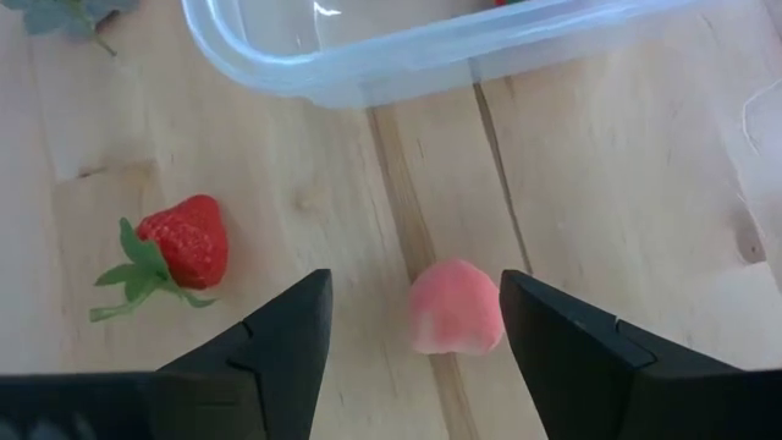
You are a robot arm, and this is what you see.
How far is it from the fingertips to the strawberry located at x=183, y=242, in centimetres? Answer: ~8.3 centimetres
